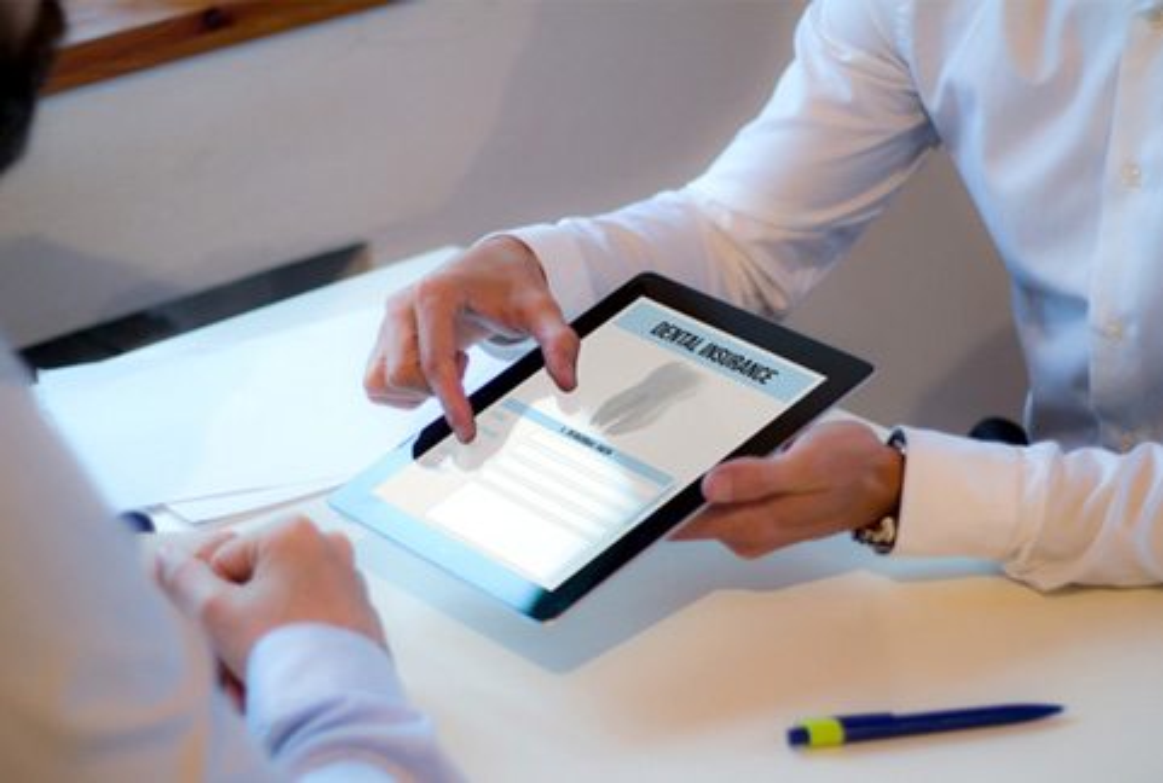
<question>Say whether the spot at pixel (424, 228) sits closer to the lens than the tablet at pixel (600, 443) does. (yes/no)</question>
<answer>No</answer>
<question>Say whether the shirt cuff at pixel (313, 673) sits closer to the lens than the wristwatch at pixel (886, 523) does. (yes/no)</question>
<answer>Yes</answer>
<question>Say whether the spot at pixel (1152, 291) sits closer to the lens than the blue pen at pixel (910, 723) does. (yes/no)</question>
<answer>No</answer>
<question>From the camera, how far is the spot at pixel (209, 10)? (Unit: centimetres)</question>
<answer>179.5 centimetres</answer>
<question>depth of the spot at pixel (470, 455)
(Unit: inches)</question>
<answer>55.1 inches</answer>
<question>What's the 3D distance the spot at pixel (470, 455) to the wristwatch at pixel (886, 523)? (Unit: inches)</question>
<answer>8.6 inches</answer>
